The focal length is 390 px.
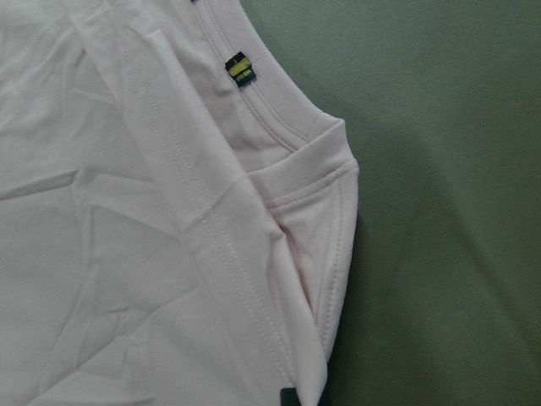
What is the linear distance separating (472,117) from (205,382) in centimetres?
18.9

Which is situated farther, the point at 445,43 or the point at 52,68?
the point at 52,68

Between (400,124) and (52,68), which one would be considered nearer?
(400,124)

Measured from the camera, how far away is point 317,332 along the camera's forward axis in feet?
0.559

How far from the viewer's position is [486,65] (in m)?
0.192

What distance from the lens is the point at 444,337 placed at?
0.193m

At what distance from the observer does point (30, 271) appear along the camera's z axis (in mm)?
228

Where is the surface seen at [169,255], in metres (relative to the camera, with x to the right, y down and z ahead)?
(-0.056, 0.030, 0.213)

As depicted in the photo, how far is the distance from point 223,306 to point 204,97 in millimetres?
111

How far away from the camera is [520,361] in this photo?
18.8cm

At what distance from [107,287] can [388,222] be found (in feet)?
0.512

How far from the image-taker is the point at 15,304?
0.751 ft

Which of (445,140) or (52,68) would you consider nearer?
(445,140)

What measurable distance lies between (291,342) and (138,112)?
14.6 centimetres

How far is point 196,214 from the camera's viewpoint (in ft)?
0.679

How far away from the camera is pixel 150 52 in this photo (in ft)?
0.703

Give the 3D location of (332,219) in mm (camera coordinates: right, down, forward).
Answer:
(30, 9, 189)

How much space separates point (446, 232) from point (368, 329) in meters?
0.063

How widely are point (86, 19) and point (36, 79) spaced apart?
45 mm

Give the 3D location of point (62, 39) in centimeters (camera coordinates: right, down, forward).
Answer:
(-12.0, -9.3, 22.4)

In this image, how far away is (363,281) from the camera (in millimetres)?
200
